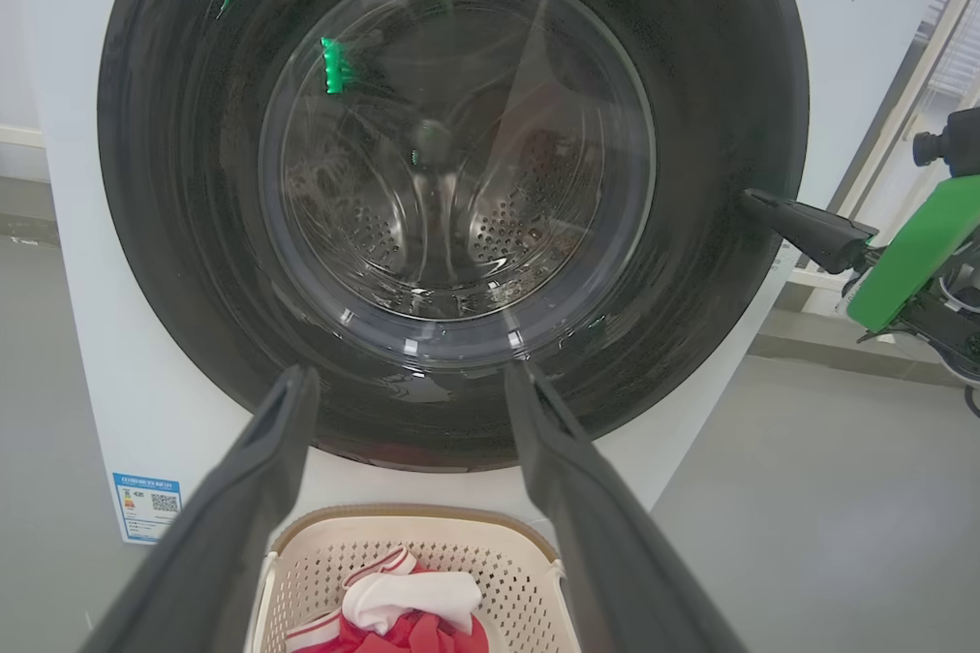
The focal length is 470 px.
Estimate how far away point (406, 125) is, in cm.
35.7
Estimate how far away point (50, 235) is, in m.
1.076
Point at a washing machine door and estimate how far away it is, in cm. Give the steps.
Pixel: (708, 100)
Edge pixels: (111, 213), (745, 213)
Apparent span = 745 − 111 = 634 px
Actual span ≈ 44.5 cm
Distance from the camera = focal length × actual span / apparent span = 470 × 44.5 / 634 = 33.0 cm
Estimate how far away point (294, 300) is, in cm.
39.1
